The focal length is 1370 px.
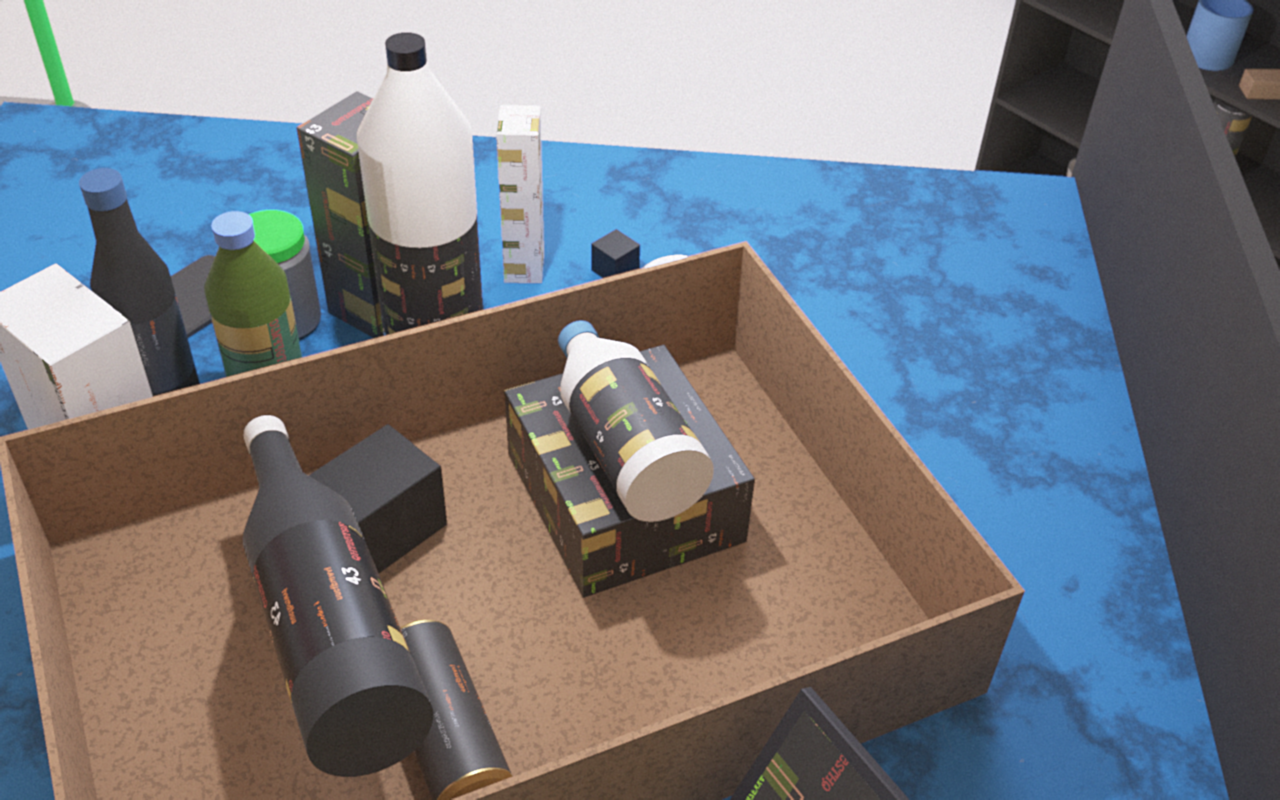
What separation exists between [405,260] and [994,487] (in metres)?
0.515

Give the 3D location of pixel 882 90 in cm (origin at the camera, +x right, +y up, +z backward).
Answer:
(55.3, 70.6, -311.9)

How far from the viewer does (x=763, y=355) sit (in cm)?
117.7

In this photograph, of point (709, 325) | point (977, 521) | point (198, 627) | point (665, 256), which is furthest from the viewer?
point (665, 256)

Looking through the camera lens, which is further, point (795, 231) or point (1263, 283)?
point (795, 231)

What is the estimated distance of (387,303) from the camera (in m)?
1.141

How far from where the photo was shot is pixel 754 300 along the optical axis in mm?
1163

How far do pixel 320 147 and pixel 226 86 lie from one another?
210.8cm

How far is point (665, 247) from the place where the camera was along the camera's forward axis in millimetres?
1340

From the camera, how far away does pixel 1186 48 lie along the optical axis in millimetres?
1177

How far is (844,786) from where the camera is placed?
29.65 inches

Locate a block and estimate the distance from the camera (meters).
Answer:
[614,254], 1.278 meters

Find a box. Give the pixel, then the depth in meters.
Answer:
[521,193], 1.222 meters

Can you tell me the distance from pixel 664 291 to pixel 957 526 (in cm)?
33.4

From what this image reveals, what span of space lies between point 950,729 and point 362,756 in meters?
0.413

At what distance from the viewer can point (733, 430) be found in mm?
1162

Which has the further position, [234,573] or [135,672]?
[234,573]

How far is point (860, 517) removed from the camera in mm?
1088

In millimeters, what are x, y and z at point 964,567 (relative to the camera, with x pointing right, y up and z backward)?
(227, -117, -957)
